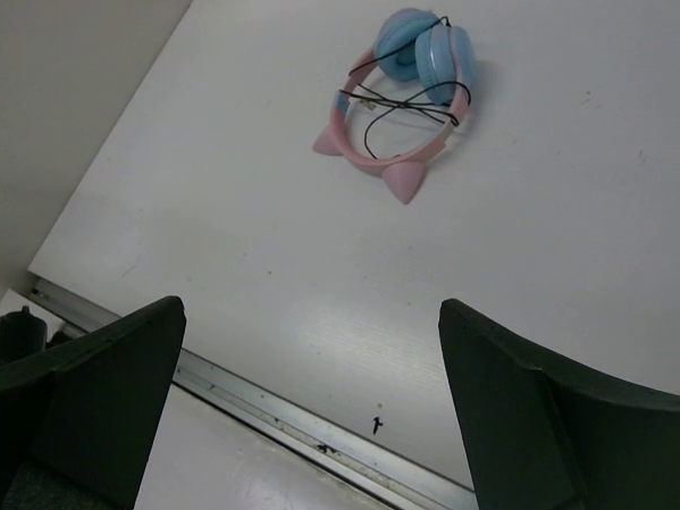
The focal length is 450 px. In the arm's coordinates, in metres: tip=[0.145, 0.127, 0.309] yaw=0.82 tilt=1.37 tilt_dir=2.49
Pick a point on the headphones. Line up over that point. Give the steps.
Headphones: pixel (430, 60)
Spot straight below the gripper: (474, 415)
Gap right in the image ≈ 0.017 m (as if seen from straight overhead; perspective puts the point's pixel left of the landing spot)
Gap up in the image ≈ 0.358 m
Image right, in the arm's axes = (cos(yaw), sin(yaw)) = (cos(0.82), sin(0.82)) = (0.682, 0.731)
Image up, in the arm's axes = (-sin(yaw), cos(yaw)) = (-0.731, 0.682)
Move = gap right × image right + gap up × image up = 0.017 × (0.682, 0.731) + 0.358 × (-0.731, 0.682) = (-0.250, 0.257) m
New position = tip + move = (0.145, 0.127) + (-0.250, 0.257) = (-0.105, 0.384) m
Distance to move = √((-0.250)² + 0.257²) = 0.359 m
Lined up to begin with (within 0.02 m)? 0.359 ≥ 0.02, so no
